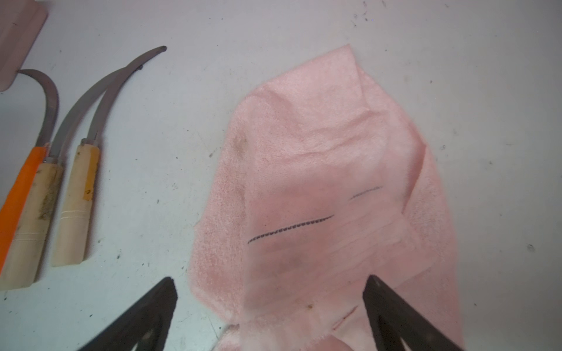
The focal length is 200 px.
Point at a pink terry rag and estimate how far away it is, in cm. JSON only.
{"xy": [377, 221], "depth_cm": 18.5}
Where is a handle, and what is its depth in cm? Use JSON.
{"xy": [73, 224], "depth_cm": 21.0}
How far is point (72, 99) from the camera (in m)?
0.286
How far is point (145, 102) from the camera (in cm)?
26.7
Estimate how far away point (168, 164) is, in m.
0.237
